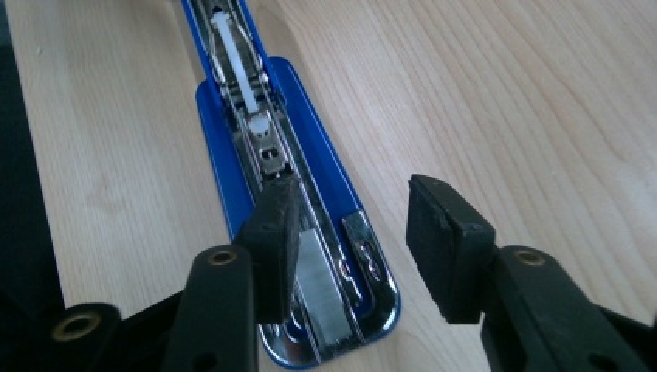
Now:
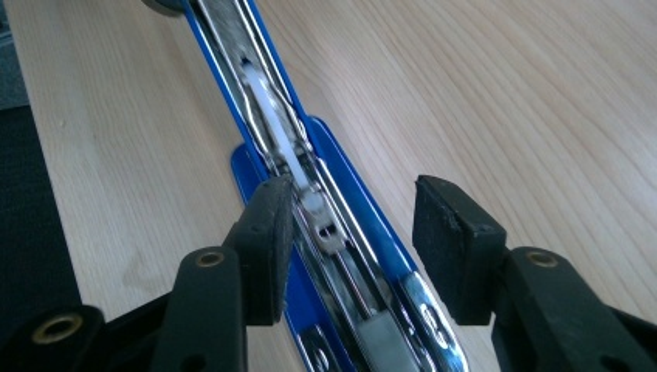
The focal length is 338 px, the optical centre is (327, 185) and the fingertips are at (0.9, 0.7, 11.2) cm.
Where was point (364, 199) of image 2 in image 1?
[324, 143]
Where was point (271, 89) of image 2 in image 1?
[235, 27]
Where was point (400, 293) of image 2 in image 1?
[341, 229]
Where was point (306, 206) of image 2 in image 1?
[252, 130]
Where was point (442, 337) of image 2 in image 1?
[376, 271]
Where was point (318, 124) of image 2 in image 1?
[288, 69]
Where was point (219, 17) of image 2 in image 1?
out of view
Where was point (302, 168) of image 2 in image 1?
[256, 100]
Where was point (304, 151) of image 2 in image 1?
[259, 82]
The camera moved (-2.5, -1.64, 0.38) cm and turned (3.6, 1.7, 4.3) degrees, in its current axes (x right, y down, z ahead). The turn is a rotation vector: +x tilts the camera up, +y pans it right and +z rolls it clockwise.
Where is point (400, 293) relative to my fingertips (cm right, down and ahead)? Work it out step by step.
Same point in image 1: (341, 229)
Lens distortion: small
With the camera's turn undone = (341, 229) rotated by (-3.6, -1.7, -4.3) degrees = (335, 250)
Disparity in x = 335 − 400 = -65 px
Pixels from centre = 335 − 327 = 8 px
Depth = (focal length × move right − pixels from centre × move ahead) ÷ disparity = (338 × (-2.5) − 8 × 0.38) ÷ (-65) = (-845 − 3.04) ÷ (-65) = -848.04 ÷ (-65) = 13.0 cm
Right of the camera = (x − centre x) × depth ÷ focal length = (400 − 327) × 13.0 ÷ 338 = 2.8 cm
Down from the camera = (y − centre y) × depth ÷ focal length = (293 − 185) × 13.0 ÷ 338 = 4.2 cm
From the fingertips = (right, down, depth) − fingertips = (2.8, 4.2, 13.0) − (0.9, 0.7, 11.2) = (1.9, 3.5, 1.8) cm
Would the fingertips close on that exact spot? no
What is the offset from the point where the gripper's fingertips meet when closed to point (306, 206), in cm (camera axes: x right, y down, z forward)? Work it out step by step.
Same point in image 1: (252, 130)
Lens distortion: small
With the camera's turn undone = (252, 130) rotated by (-3.6, -1.7, -4.3) degrees = (239, 157)
Disparity in x = 239 − 306 = -67 px
Pixels from centre = 239 − 327 = -88 px
Depth = (focal length × move right − pixels from centre × move ahead) ÷ disparity = (338 × (-2.5) − (-88) × 0.38) ÷ (-67) = (-845 − (-33.44)) ÷ (-67) = -811.56 ÷ (-67) = 12.1 cm
Right of the camera = (x − centre x) × depth ÷ focal length = (306 − 327) × 12.1 ÷ 338 = -0.8 cm
Down from the camera = (y − centre y) × depth ÷ focal length = (206 − 185) × 12.1 ÷ 338 = 0.8 cm
From the fingertips = (right, down, depth) − fingertips = (-0.8, 0.8, 12.1) − (0.9, 0.7, 11.2) = (-1.7, 0.1, 0.9) cm
Would the fingertips close on that exact spot? maybe
